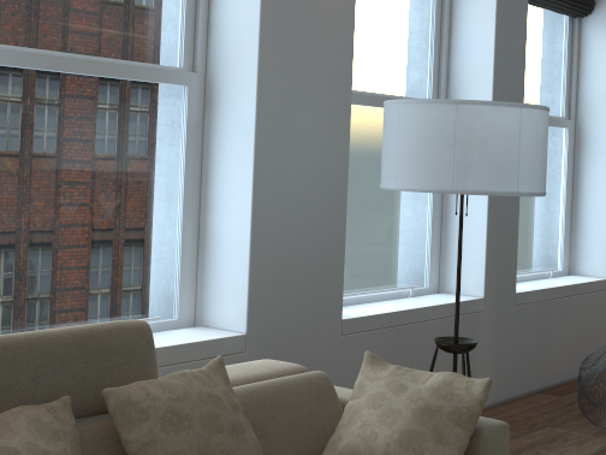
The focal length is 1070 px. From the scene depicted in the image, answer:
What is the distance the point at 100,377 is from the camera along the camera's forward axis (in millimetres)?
3227

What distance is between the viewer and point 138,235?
475 centimetres

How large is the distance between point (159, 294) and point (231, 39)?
1200mm

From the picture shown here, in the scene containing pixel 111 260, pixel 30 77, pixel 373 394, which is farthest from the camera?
pixel 111 260

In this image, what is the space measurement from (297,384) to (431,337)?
2288mm

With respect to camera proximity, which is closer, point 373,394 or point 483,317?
point 373,394

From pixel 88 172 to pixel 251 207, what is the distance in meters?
0.74

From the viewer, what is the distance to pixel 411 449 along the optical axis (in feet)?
11.6

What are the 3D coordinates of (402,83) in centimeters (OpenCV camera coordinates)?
(59, -85, 626)

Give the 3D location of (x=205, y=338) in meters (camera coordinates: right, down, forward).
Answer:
(-0.42, 0.48, 4.68)

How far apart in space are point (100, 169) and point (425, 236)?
8.31ft

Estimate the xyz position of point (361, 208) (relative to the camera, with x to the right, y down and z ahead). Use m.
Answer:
(0.33, -0.11, 5.98)

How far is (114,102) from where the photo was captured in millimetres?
4588

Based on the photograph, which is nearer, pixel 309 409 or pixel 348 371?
pixel 309 409

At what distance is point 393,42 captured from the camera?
6.17 m

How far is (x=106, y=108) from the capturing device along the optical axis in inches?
179

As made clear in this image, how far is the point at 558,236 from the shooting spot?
7882mm

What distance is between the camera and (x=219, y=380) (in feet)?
11.3

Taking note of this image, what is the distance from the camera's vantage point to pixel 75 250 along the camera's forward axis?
4496mm

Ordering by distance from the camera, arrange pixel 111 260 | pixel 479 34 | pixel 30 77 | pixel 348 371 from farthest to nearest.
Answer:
pixel 479 34, pixel 348 371, pixel 111 260, pixel 30 77

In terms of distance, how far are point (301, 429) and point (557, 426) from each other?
2.83m

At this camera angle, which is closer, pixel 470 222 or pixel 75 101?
pixel 75 101

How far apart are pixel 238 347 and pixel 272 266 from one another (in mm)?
400
